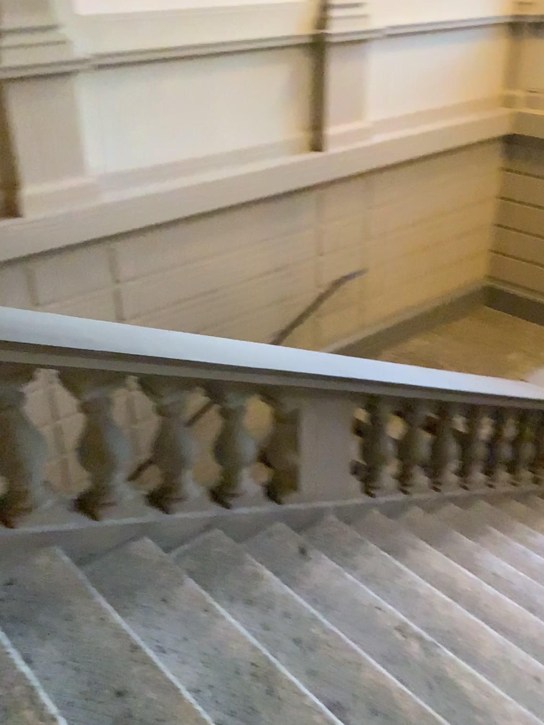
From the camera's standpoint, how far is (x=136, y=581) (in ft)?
8.58

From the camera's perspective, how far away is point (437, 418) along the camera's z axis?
13.3 feet

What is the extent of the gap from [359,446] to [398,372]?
57 cm

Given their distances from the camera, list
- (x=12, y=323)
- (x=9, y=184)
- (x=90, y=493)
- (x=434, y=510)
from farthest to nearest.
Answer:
1. (x=9, y=184)
2. (x=434, y=510)
3. (x=90, y=493)
4. (x=12, y=323)

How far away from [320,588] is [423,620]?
43 centimetres

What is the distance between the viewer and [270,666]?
92.3 inches

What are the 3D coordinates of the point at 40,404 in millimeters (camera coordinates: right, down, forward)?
(-713, 129, 2316)

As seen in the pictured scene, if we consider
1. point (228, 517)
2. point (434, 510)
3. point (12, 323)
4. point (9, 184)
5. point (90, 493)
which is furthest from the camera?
point (9, 184)

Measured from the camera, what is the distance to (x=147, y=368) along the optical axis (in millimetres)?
2565

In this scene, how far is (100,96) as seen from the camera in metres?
4.75

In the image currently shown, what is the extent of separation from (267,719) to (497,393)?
87.7 inches

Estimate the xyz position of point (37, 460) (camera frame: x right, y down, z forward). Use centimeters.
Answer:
(-75, 32, 240)

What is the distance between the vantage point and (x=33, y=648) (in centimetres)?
215

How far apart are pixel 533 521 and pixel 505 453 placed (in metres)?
0.49

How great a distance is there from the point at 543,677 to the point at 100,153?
152 inches

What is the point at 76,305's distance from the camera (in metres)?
4.89

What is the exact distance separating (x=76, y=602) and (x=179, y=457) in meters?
0.76

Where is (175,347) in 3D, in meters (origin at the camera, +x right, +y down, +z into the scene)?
(-0.35, -0.05, 2.71)

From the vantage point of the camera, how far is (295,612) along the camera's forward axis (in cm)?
268

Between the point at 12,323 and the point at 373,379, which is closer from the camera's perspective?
the point at 12,323

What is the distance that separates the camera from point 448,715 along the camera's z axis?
2418mm

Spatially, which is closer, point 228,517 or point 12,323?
point 12,323

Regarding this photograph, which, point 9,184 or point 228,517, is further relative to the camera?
point 9,184
